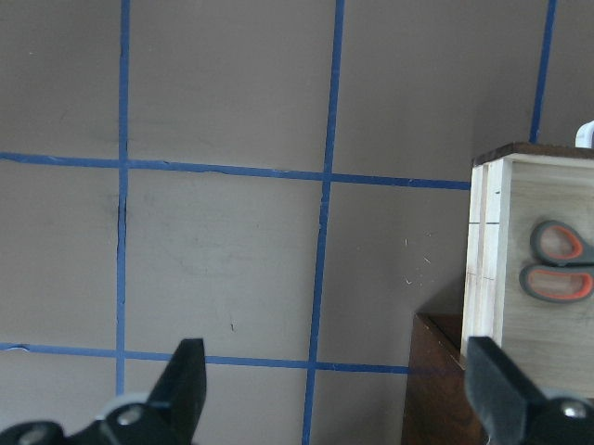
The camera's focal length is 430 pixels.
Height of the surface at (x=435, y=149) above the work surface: 0 cm
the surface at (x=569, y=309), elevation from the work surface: 12 cm
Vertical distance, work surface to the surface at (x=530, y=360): 13 cm
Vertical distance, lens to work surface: 51 cm
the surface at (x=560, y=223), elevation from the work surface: 11 cm
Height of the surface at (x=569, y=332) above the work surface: 12 cm
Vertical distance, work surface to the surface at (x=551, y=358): 13 cm
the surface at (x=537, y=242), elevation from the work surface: 12 cm
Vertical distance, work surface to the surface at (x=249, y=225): 0 cm
